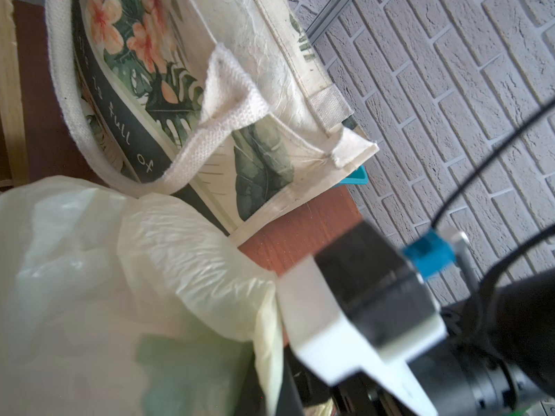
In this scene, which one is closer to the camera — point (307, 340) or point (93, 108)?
point (307, 340)

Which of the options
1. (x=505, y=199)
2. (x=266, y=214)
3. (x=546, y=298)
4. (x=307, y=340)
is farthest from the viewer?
(x=505, y=199)

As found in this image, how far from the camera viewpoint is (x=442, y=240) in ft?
0.29

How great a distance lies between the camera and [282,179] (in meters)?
0.16

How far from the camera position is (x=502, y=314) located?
0.12 meters

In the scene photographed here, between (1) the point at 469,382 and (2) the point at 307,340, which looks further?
(1) the point at 469,382

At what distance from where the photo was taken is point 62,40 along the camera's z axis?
18.4 cm

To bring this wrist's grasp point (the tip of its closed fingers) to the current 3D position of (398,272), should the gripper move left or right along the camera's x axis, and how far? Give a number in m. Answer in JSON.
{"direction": "right", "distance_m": 0.039}

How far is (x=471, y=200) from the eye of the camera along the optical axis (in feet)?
2.06

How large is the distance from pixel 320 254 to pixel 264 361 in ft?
0.12

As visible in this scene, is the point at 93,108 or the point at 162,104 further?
the point at 93,108

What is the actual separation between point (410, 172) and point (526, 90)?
26.1cm

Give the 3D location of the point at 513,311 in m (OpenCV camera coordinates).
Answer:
(0.110, 0.045, 0.112)

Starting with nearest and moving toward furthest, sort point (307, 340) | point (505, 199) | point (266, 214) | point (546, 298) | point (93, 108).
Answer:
1. point (307, 340)
2. point (546, 298)
3. point (266, 214)
4. point (93, 108)
5. point (505, 199)

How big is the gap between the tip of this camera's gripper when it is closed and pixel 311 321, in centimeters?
3.8

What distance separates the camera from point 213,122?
126 millimetres

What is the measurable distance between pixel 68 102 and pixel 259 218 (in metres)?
0.19

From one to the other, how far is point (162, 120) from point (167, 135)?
1.1 cm

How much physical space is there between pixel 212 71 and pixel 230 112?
0.02m

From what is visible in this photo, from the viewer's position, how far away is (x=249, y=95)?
0.12m

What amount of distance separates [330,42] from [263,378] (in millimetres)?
855

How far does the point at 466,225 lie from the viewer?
2.131ft

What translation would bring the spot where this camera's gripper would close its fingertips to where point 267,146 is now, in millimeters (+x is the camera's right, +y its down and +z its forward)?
(-2, -89, 52)

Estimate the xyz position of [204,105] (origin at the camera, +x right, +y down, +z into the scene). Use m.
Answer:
(-0.039, -0.050, 0.124)

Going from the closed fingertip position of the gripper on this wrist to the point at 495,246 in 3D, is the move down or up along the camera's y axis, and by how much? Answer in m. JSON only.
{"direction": "down", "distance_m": 0.040}

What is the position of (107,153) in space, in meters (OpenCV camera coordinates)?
(-0.169, -0.051, 0.227)

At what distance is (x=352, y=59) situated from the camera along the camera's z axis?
70.7 centimetres
